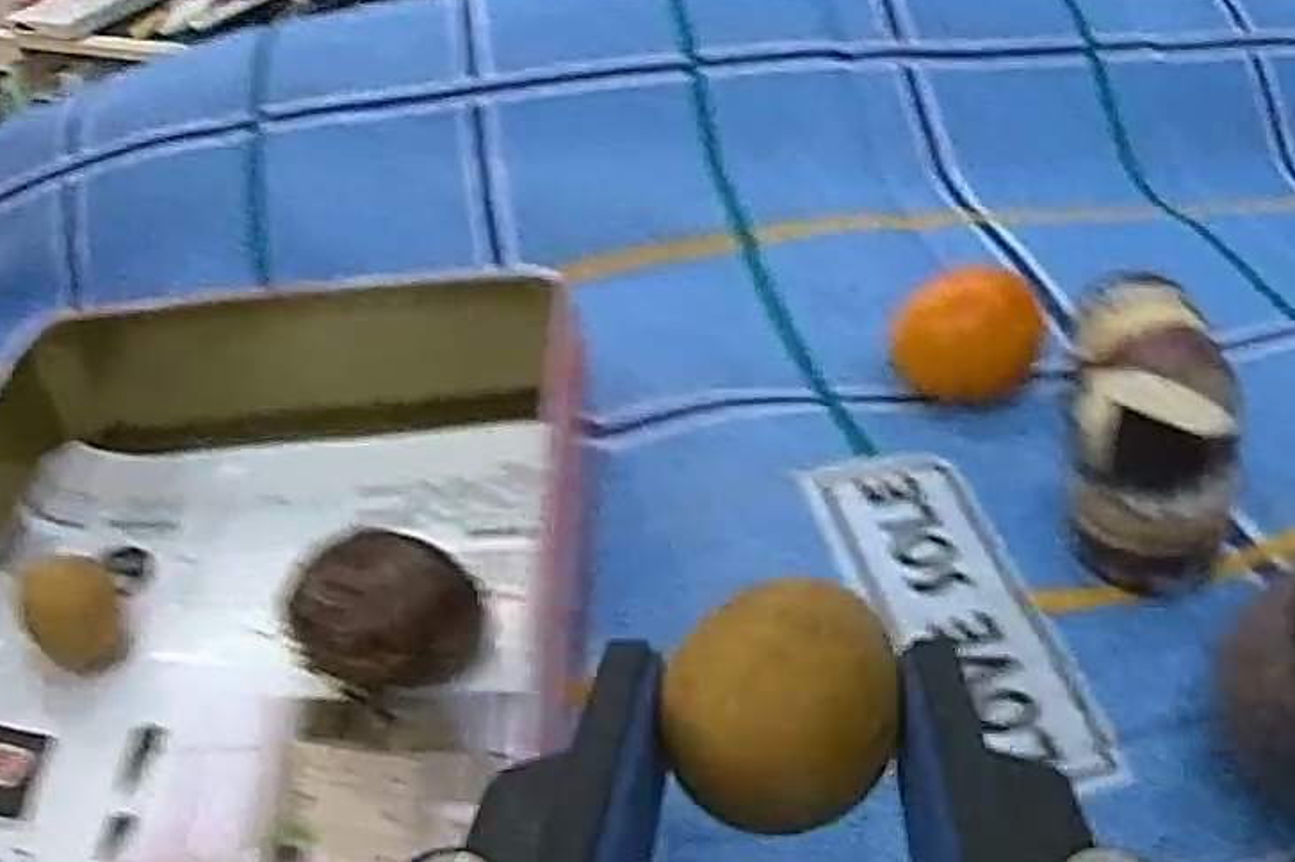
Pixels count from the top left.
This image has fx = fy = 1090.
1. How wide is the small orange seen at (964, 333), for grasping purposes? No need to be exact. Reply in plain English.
For the small orange seen at (964, 333), the width is 0.04m.
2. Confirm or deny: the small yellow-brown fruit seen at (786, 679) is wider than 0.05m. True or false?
false
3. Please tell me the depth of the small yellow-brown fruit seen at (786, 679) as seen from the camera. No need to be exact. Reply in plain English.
In this image, the depth of the small yellow-brown fruit seen at (786, 679) is roughly 0.11m.
